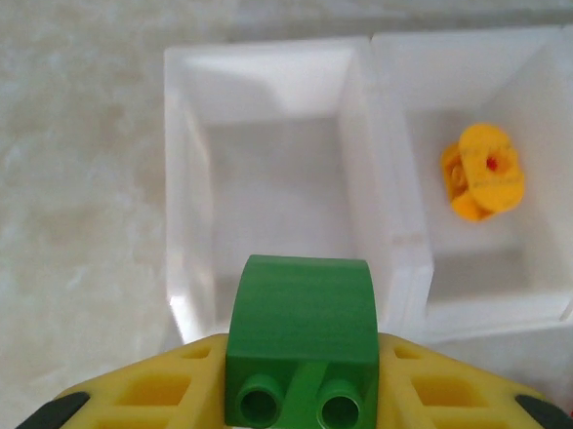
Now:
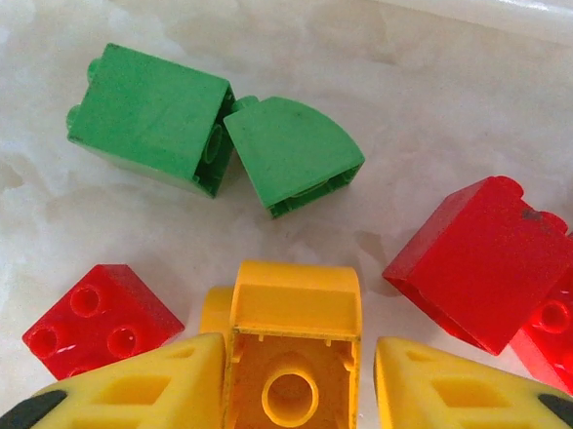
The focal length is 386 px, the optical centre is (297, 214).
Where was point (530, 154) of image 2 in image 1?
[539, 364]
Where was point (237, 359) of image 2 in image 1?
moved
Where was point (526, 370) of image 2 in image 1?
out of view
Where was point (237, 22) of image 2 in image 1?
hidden
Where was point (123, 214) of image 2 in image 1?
out of view
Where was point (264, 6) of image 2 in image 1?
hidden
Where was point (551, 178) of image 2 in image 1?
[554, 373]
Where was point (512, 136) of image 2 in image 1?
[527, 357]
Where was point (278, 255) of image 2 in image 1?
out of view
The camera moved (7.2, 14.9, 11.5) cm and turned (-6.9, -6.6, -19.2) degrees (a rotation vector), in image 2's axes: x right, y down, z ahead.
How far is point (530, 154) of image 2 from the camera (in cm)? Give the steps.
Same point in image 1: (539, 364)
Lens distortion: small
Without the rotation = (539, 364) rotated by (6.9, 6.6, 19.2) degrees = (531, 401)
Shift in y = 401 - 154 = 247 px
Pixels from centre = 401 - 214 = 187 px
Depth = (focal length × move down - pixels from centre × move ahead) / shift = (386 × 14.9 - 187 × 11.5) / 247 = (5751.4 - 2150.5) / 247 = 3600.9 / 247 = 14.6 cm
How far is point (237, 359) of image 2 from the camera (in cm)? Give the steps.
Same point in image 1: it moved, so can't triangulate
Estimated depth ≈ 8.4 cm
